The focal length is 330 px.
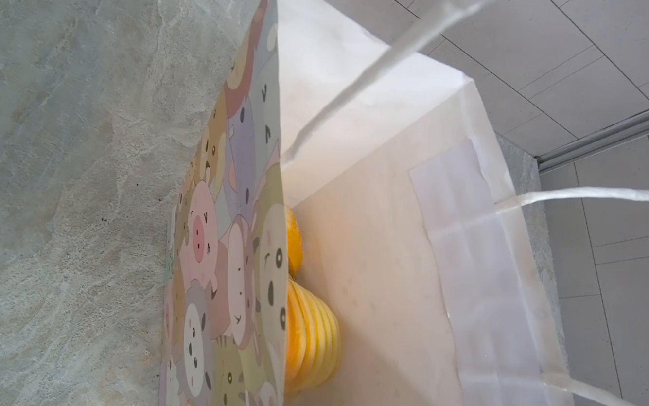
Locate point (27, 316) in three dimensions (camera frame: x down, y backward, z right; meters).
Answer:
(0.088, -0.231, -0.250)

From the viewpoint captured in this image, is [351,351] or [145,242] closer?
[351,351]

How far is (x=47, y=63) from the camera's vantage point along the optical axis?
0.303 metres

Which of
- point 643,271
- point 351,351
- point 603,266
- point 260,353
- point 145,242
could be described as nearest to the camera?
point 260,353

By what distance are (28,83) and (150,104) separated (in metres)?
0.111

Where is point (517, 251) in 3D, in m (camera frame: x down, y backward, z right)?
(0.024, -0.180, 0.095)

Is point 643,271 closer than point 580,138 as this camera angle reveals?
Yes

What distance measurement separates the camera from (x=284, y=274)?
0.082 m

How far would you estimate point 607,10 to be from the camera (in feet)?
2.074

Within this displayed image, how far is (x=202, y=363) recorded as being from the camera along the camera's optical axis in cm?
14.8

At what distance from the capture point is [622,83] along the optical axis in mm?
745

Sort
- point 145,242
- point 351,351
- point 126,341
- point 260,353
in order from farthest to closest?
1. point 145,242
2. point 126,341
3. point 351,351
4. point 260,353

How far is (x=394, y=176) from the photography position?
23.7 centimetres

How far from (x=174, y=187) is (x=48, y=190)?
11.5 centimetres

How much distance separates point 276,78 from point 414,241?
0.500 ft

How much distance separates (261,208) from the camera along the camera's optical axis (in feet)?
0.333

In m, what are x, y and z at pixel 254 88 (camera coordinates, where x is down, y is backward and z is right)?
(-0.037, -0.114, -0.025)

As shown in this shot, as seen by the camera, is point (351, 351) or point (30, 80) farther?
point (30, 80)

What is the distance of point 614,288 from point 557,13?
537 mm

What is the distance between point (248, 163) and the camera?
11.3 cm

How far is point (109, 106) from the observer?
1.069 ft

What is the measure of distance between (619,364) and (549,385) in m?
0.777

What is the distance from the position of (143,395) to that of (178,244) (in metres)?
0.146
